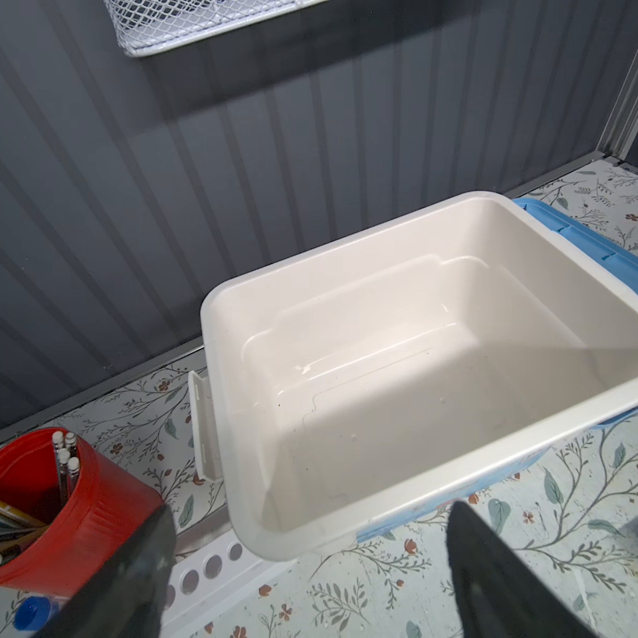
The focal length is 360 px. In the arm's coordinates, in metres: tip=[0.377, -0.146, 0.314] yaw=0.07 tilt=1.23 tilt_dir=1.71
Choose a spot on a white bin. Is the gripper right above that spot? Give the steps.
White bin: at (434, 344)
Spot straight below the gripper: (371, 633)
Gap right in the image ≈ 0.118 m
Gap up in the image ≈ 0.272 m
Image right, in the arm's axes = (cos(yaw), sin(yaw)) = (cos(0.07), sin(0.07)) = (0.998, 0.070)
Image up, in the arm's axes = (-sin(yaw), cos(yaw)) = (-0.070, 0.998)
Move = gap right · image right + gap up · image up = 0.118 · (0.998, 0.070) + 0.272 · (-0.070, 0.998) = (0.099, 0.280) m
Goal = tip + move = (0.377, -0.146) + (0.099, 0.280) = (0.476, 0.134) m
Length of the move = √(0.099² + 0.280²) = 0.297 m
Lined up (within 0.02 m)? 0.297 ≥ 0.02, so no
